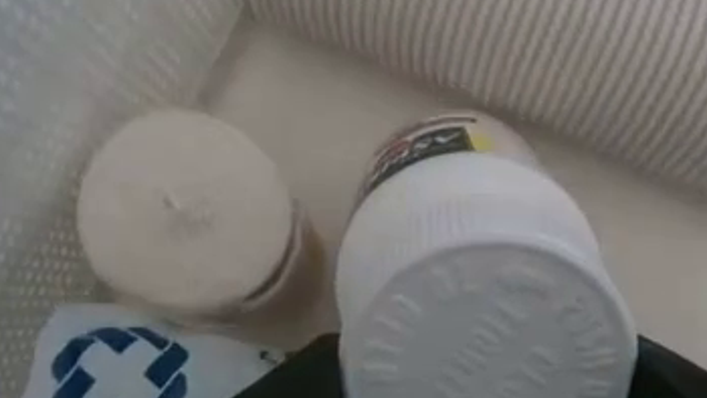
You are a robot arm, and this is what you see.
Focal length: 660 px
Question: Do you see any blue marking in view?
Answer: Yes, there is.

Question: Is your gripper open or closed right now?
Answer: It looks partly closed, with its dark fingers on either side of a white cap.

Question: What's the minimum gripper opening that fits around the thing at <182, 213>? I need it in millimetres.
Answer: 47 mm

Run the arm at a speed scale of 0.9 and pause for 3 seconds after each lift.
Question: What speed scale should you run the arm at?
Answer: A speed scale of 0.9

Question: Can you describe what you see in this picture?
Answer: A white-capped bottle sits between dark gripper fingers inside a pale, textured container, with another round pale-topped item and a white item with a blue design beside it.

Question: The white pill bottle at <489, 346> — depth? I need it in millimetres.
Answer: 90 mm

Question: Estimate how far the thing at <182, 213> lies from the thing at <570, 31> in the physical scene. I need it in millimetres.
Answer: 98 mm

